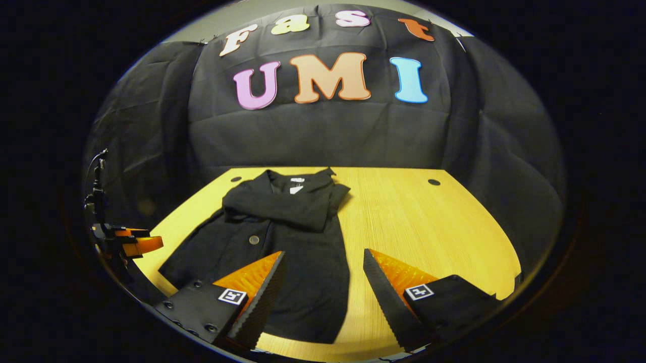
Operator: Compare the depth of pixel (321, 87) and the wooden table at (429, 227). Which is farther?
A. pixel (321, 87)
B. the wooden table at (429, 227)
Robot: A.
